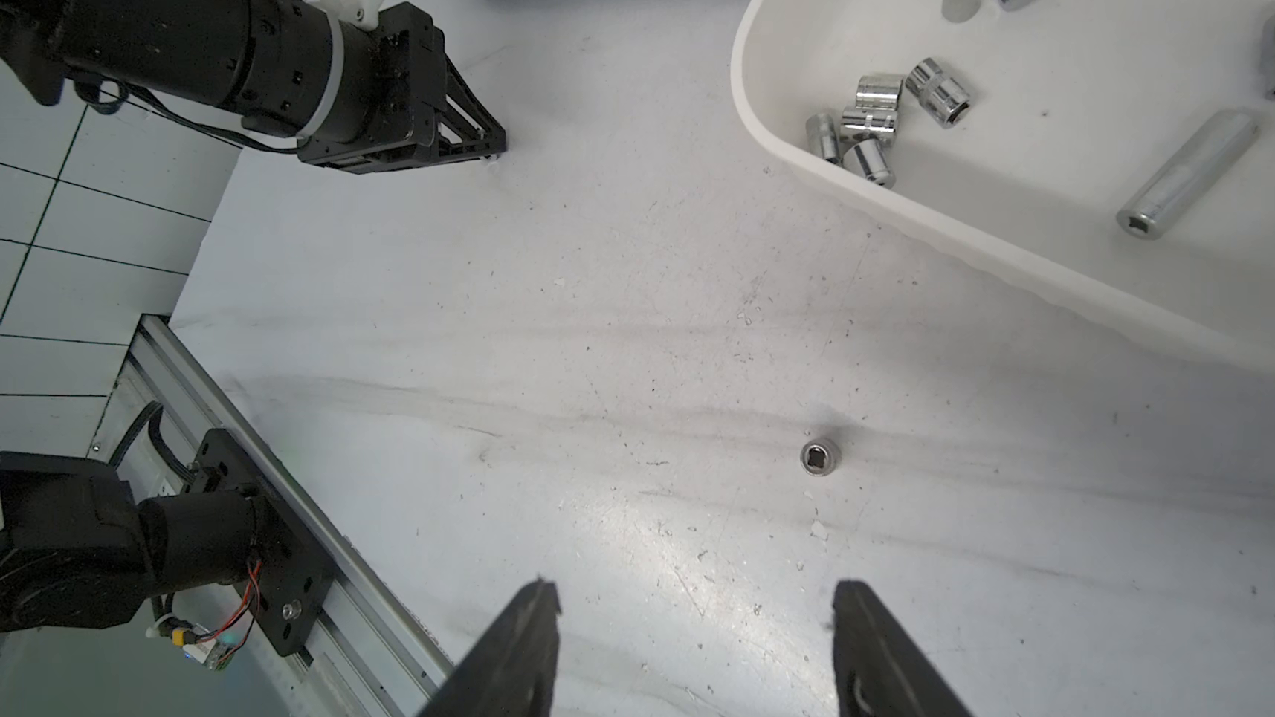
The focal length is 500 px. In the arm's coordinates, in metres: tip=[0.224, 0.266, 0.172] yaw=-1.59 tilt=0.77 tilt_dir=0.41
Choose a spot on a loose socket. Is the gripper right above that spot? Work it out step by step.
Loose socket: at (821, 459)
Spot straight below the gripper: (823, 512)
Offset right in the picture: about 0.004 m
Offset up in the picture: about 0.023 m
Picture right, in the arm's axes = (cos(yaw), sin(yaw)) = (cos(-1.59), sin(-1.59)) = (-0.019, -1.000)
Picture up, in the arm's axes = (-sin(yaw), cos(yaw)) = (1.000, -0.019)
Move = offset right * picture right + offset up * picture up = 0.004 * (-0.019, -1.000) + 0.023 * (1.000, -0.019) = (0.023, -0.004) m
Goal = tip + move = (0.224, 0.266) + (0.023, -0.004) = (0.247, 0.262) m
Distance to move = sqrt(0.023^2 + (-0.004)^2) = 0.023 m
Lined up (within 0.02 m)? 0.023 >= 0.02, so no
